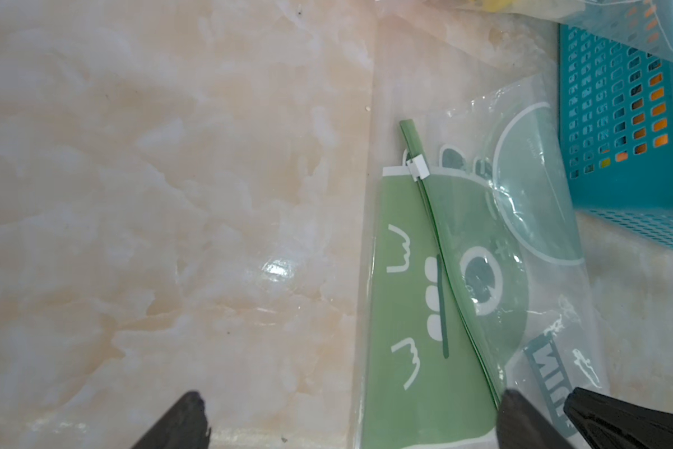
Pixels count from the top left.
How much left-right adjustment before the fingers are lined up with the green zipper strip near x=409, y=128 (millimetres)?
right by 38
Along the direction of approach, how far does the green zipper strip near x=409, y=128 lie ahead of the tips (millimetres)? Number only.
187
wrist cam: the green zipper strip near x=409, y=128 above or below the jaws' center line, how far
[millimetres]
up by 13
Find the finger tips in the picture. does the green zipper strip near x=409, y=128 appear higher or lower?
higher
